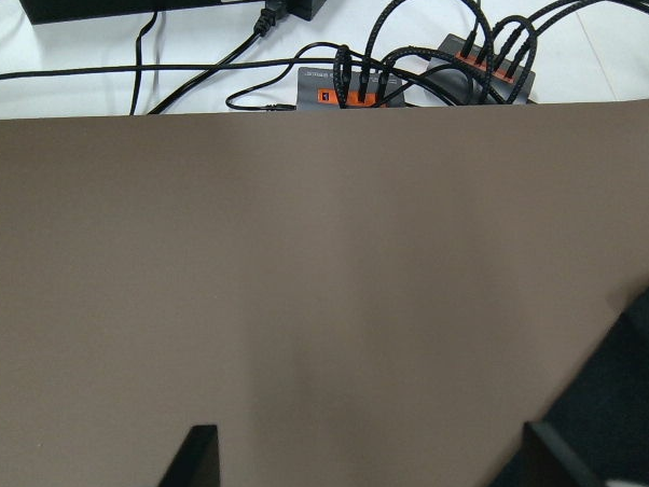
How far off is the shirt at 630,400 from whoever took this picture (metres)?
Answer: 0.285 metres.
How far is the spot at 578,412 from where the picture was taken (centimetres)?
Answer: Somewhere near 27.7 centimetres.
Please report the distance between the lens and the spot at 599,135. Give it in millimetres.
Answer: Approximately 380 millimetres.
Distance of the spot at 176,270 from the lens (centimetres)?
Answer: About 28.5 centimetres from the camera.
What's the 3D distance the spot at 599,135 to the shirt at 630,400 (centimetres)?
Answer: About 20.0 centimetres apart.
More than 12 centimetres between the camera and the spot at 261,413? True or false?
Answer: True
